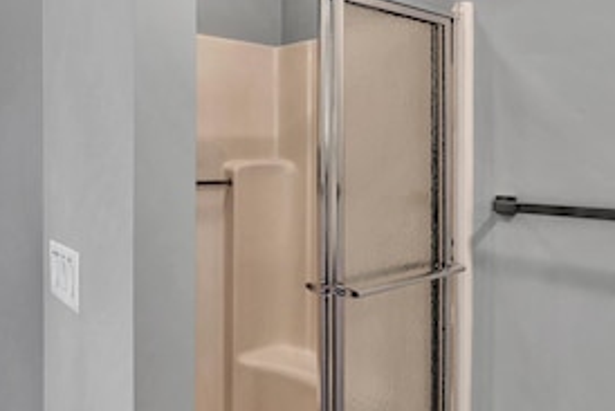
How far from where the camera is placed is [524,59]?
1.61m

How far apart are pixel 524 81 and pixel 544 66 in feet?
0.19

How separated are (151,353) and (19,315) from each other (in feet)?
1.41

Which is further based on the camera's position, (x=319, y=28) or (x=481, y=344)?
(x=481, y=344)

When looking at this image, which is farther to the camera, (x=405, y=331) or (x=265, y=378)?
(x=265, y=378)

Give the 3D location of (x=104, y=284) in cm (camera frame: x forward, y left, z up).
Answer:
(80, 32, -12)

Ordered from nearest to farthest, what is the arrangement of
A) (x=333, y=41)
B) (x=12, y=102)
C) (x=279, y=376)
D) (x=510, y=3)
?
(x=12, y=102)
(x=333, y=41)
(x=510, y=3)
(x=279, y=376)

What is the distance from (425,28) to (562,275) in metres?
0.74

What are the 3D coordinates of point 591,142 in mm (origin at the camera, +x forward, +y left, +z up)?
(1535, -653, 168)

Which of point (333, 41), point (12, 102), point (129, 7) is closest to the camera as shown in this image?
point (129, 7)

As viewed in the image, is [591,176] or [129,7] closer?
[129,7]

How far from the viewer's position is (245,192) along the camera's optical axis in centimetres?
206

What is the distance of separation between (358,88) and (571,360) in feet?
2.87

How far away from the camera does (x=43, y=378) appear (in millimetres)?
1047

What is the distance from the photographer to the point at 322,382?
1.48 m

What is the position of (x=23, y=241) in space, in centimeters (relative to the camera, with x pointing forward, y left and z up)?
(100, 58, -8)

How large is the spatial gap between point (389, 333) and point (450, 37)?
0.86 meters

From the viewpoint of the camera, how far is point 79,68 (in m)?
0.83

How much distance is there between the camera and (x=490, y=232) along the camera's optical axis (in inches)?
68.2

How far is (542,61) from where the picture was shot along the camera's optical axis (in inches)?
62.5

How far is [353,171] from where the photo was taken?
4.74 feet

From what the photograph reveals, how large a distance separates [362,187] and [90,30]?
861 mm

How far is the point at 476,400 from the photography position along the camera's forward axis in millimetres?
1803
